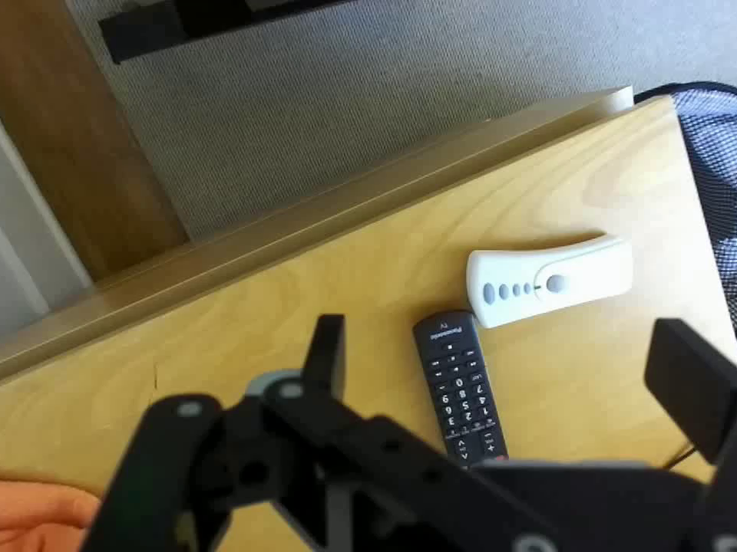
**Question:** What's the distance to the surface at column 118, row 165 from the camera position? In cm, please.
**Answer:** 119.1 cm

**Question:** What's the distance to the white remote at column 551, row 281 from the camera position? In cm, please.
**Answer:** 44.4 cm

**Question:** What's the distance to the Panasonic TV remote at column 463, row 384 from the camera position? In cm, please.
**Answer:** 45.7 cm

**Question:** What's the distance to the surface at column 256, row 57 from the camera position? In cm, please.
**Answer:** 114.7 cm

